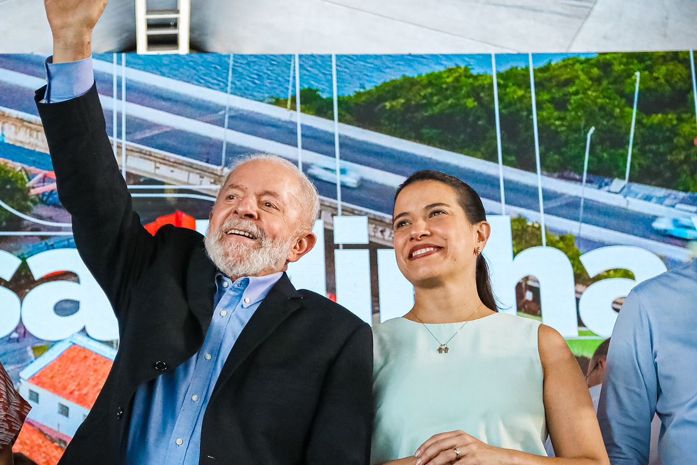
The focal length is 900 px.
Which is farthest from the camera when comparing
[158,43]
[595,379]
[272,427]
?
[158,43]

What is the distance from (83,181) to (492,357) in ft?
3.40

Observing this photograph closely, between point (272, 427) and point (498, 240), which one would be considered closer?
point (272, 427)

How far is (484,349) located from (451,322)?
13 cm

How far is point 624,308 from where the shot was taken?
2446 mm

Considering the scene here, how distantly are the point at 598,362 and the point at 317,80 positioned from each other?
222 cm

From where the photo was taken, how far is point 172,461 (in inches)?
72.9

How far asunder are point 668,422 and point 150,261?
1.36 m

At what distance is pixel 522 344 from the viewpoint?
2.21 meters

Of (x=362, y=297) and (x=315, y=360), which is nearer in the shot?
(x=315, y=360)

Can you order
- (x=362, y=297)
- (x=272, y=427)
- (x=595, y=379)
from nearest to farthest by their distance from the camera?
(x=272, y=427)
(x=595, y=379)
(x=362, y=297)

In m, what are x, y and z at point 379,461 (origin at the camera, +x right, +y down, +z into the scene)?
(0.07, 0.54, 2.10)

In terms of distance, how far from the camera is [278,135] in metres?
4.96

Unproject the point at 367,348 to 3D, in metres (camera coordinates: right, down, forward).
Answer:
(0.04, 0.27, 2.12)

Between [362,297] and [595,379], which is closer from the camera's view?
[595,379]

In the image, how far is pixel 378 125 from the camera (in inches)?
199

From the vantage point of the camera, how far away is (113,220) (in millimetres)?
2013

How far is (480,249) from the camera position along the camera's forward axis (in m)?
2.45

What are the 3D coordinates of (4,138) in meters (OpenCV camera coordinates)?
(-1.87, -0.51, 4.84)

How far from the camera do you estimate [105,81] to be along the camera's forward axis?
195 inches

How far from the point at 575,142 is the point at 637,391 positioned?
293cm

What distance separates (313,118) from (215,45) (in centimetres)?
148

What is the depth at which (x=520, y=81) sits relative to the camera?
16.9ft
